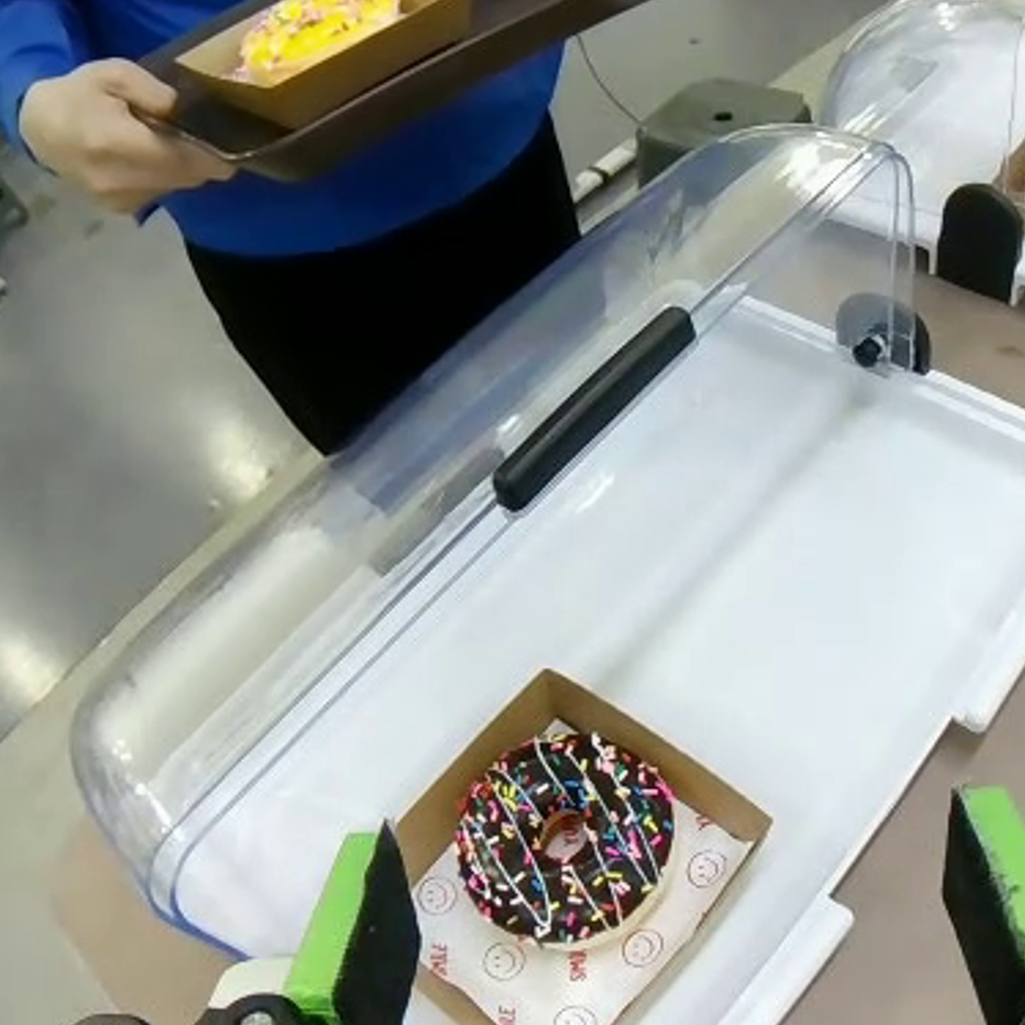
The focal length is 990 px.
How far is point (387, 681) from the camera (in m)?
0.49
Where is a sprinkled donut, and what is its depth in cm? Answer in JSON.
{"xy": [565, 823], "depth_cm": 39.6}
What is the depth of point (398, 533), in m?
0.31
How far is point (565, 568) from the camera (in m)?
0.52
